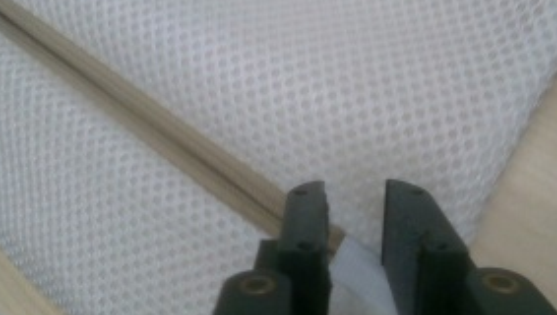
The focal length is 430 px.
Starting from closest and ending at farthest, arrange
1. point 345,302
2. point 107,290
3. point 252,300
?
point 252,300 → point 345,302 → point 107,290

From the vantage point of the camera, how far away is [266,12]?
0.482 feet

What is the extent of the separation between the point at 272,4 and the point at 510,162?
0.298 feet

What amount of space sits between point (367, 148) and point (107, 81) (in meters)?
0.10

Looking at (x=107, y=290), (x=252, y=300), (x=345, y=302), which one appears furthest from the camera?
(x=107, y=290)

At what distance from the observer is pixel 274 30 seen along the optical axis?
0.14 metres

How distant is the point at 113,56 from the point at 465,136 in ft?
0.40

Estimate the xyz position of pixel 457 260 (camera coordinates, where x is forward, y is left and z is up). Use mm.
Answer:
(67, -29, -17)

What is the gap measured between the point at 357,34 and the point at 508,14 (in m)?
0.04

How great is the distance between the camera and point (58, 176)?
0.492 ft

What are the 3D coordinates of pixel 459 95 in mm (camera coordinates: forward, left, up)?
(102, -44, 15)

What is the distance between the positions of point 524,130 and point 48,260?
0.15m

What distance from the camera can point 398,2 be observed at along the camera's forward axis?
13.6 cm

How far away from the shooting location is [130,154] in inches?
5.48

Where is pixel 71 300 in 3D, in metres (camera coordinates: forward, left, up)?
(0.135, 0.064, -0.044)

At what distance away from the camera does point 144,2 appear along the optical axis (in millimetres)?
159

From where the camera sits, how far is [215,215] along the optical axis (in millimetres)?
120

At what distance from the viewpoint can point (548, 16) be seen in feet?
0.39

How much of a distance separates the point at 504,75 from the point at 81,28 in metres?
0.14

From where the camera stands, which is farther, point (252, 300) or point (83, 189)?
point (83, 189)

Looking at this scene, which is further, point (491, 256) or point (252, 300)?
point (491, 256)

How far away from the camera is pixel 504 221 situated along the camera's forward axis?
115mm
